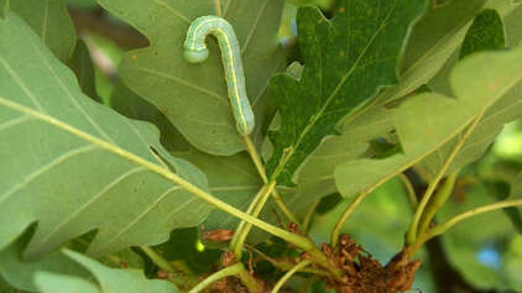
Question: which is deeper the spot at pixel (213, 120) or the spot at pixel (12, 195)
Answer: spot at pixel (213, 120)

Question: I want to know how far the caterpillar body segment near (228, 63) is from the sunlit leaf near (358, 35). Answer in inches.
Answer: 1.4

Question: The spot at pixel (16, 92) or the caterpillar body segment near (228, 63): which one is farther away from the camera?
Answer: caterpillar body segment near (228, 63)

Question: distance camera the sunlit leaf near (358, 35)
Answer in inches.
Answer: 9.3

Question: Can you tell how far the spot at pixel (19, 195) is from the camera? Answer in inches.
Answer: 8.8

